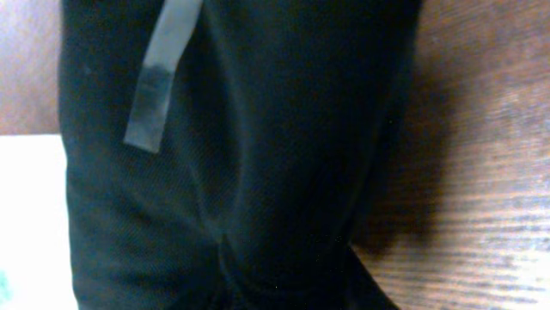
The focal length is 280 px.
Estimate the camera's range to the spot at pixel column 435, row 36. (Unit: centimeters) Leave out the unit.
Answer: 7.7
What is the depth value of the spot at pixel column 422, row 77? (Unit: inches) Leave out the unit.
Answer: 3.2
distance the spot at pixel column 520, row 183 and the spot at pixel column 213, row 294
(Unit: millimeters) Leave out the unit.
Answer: 83
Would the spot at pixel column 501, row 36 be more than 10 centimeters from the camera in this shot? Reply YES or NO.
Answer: NO.
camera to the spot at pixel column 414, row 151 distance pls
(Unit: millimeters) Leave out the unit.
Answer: 85
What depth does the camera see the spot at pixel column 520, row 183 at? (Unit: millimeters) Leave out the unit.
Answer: 73
